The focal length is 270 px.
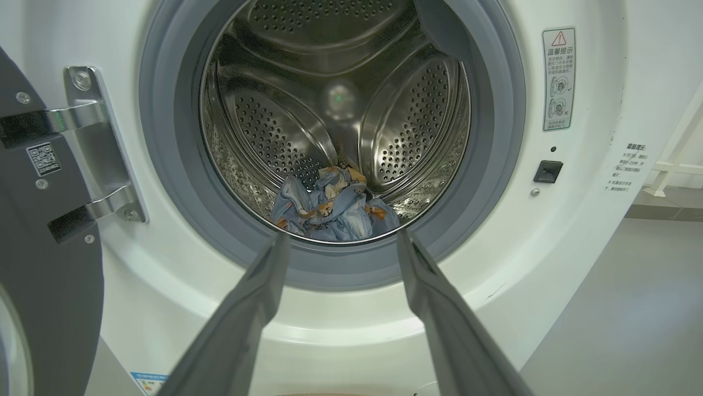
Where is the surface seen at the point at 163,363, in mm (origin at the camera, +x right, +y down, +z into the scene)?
(-240, 223, 343)

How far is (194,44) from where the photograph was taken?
205 millimetres

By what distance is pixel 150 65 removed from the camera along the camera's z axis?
0.652ft

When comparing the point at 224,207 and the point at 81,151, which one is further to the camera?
the point at 224,207

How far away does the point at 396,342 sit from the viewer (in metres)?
0.341

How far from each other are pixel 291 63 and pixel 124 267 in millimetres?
434

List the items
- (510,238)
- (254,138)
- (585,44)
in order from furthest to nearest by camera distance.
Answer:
(254,138) > (510,238) > (585,44)

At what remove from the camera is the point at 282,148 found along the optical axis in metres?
0.614

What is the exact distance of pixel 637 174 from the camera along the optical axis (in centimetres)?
24.0

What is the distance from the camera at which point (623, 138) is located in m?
0.222

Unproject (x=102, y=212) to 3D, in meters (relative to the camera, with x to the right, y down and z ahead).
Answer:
(-0.209, 0.017, 0.225)

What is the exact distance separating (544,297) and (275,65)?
57.1 centimetres

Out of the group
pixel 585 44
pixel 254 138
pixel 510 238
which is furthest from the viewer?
pixel 254 138

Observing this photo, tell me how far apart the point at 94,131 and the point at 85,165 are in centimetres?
2.9

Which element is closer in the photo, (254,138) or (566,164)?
(566,164)

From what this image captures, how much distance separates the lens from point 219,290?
308mm

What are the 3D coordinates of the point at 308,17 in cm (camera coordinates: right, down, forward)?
(-7.3, -32.2, 49.8)

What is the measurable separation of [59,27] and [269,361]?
395 mm

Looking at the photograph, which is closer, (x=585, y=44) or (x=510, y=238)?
(x=585, y=44)

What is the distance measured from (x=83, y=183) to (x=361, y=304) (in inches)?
11.64

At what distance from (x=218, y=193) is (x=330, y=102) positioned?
33.5 centimetres

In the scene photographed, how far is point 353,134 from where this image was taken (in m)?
0.578

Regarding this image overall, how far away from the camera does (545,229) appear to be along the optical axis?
0.919 feet
